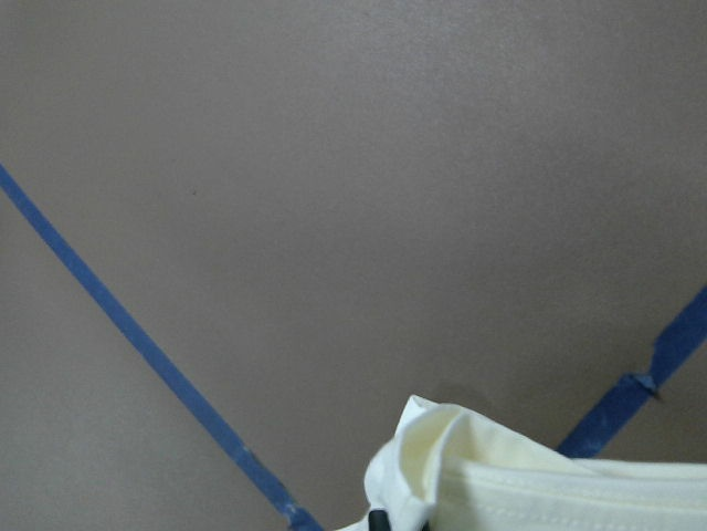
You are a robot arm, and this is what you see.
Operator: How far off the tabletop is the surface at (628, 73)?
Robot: Approx. 0.000 m
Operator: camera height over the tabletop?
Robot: Approx. 0.187 m
